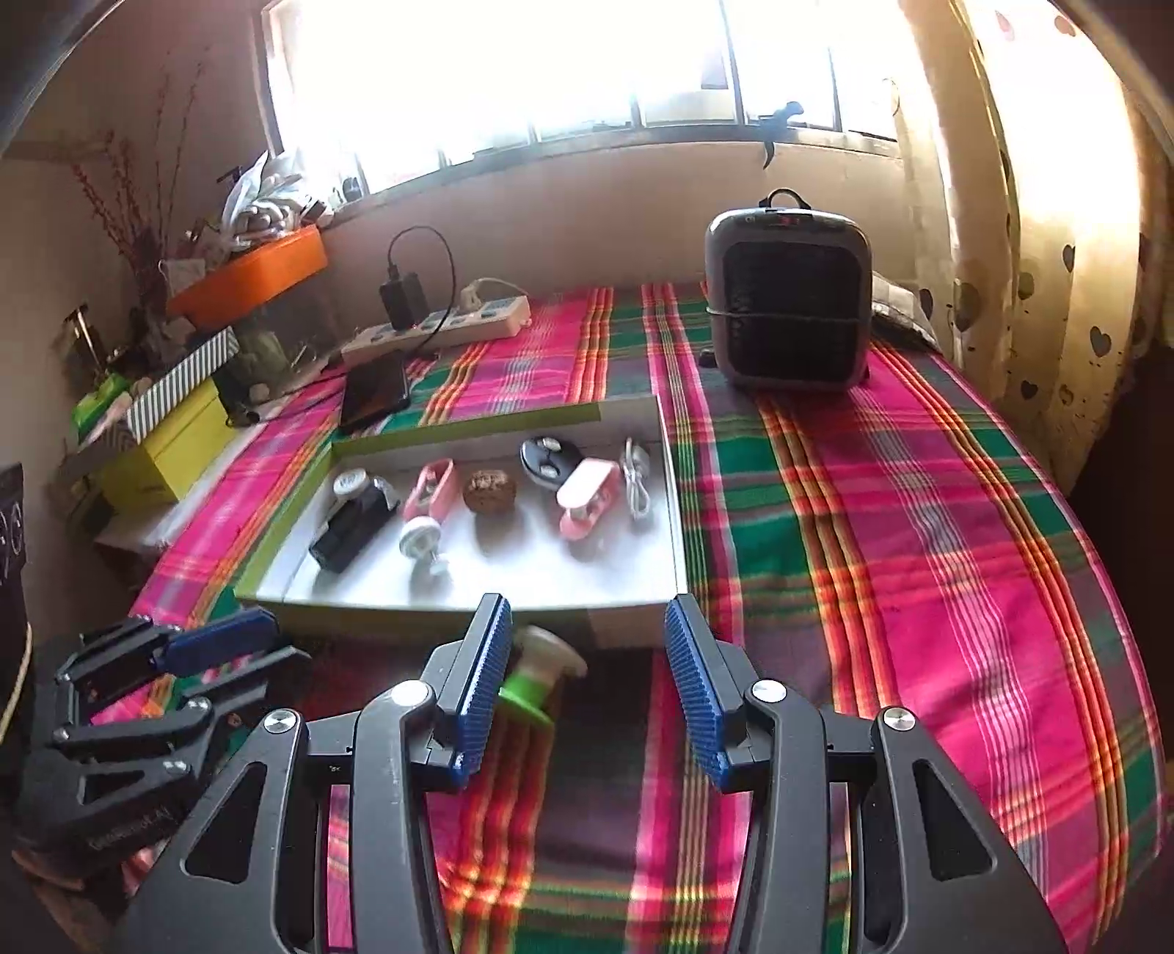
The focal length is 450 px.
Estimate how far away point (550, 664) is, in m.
0.160
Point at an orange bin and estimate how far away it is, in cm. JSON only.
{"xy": [258, 276], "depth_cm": 43.3}
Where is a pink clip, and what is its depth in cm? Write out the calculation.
Pixel: (588, 492)
Edge pixels: (559, 529), (614, 461)
Size in pixels = √((614 - 559)² + (529 - 461)²) = 87 px
Real size ≈ 4.7 cm
Depth = focal length × real size / size in pixels = 450 × 4.7 / 87 = 24.3 cm
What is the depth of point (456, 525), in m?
0.260
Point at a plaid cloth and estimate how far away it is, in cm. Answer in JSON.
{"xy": [878, 541], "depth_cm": 19.6}
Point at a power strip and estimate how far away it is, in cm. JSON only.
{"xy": [499, 319], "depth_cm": 46.6}
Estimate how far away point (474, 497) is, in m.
0.247
